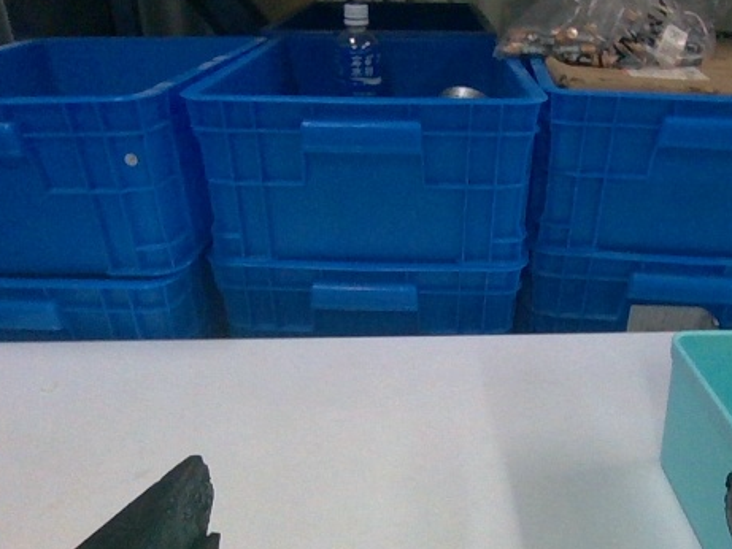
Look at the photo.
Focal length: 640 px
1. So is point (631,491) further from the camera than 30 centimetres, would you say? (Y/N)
Y
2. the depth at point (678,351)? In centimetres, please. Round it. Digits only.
38
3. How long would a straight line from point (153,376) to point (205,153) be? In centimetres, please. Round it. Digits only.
20
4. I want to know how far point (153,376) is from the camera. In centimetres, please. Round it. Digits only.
56
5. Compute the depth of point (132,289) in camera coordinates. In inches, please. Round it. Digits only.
24
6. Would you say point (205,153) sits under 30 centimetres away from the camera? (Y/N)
N
